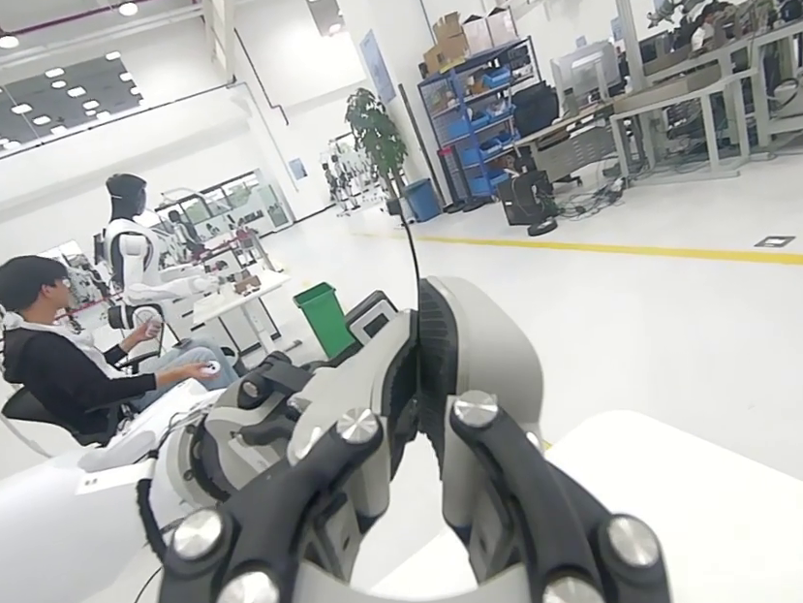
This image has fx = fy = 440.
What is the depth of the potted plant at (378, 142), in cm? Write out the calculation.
Actual size ≈ 130.5 cm
Edges: (353, 94), (403, 188)
Apparent size = √((403 - 353)² + (188 - 94)²) = 106 px
Depth = focal length × actual size / apparent size = 440 × 130.5 / 106 = 541.7 cm
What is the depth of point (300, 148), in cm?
678.5
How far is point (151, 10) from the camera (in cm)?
613.5
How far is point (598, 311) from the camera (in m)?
2.13
